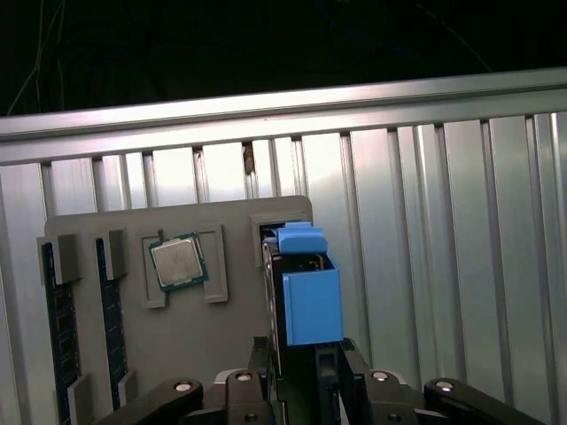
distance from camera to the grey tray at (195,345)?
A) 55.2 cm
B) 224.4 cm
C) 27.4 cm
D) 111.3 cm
C
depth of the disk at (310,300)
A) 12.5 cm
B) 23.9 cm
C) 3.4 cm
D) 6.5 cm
A
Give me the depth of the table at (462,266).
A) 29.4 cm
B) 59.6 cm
A
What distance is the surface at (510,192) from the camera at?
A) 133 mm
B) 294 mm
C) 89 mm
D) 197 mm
B
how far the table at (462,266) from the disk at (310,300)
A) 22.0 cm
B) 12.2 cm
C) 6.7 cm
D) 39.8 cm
A
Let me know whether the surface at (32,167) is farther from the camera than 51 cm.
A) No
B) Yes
A
